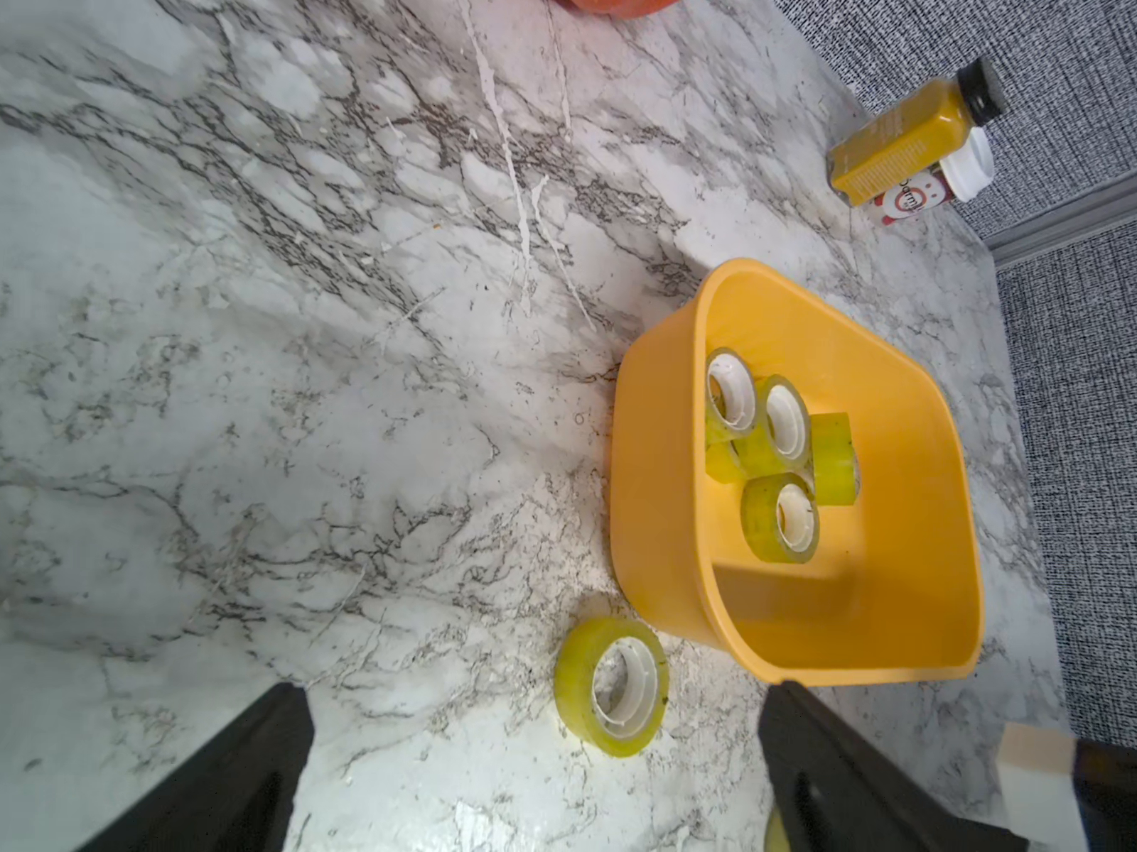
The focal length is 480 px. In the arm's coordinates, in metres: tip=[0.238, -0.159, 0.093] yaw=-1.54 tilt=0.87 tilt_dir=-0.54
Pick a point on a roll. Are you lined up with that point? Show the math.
Roll: at (614, 667)
Going straight down, the gripper lands at: (398, 640)
Error right in the image ≈ 0.094 m
Error up in the image ≈ -0.018 m
Image right, in the arm's axes = (cos(yaw), sin(yaw)) = (cos(-1.54), sin(-1.54)) = (0.031, -1.000)
Image up, in the arm's axes = (-sin(yaw), cos(yaw)) = (1.000, 0.031)
Move = error right × image right + error up × image up = 0.094 × (0.031, -1.000) + (-0.018) × (1.000, 0.031) = (-0.015, -0.095) m
New position = tip + move = (0.238, -0.159) + (-0.015, -0.095) = (0.223, -0.254) m
Length of the move = √((-0.015)² + (-0.095)²) = 0.096 m
Lined up (within 0.02 m)? 0.096 ≥ 0.02, so no
